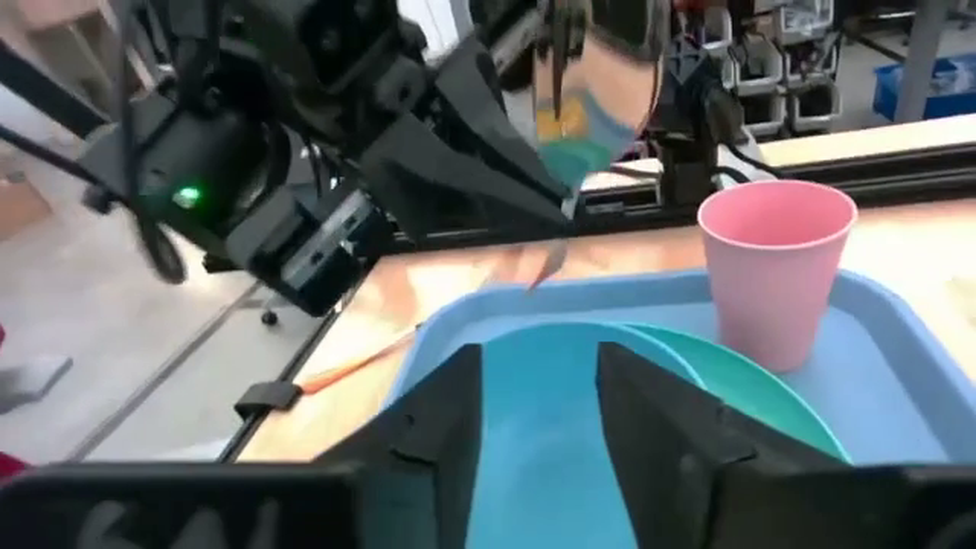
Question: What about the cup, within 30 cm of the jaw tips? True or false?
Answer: True.

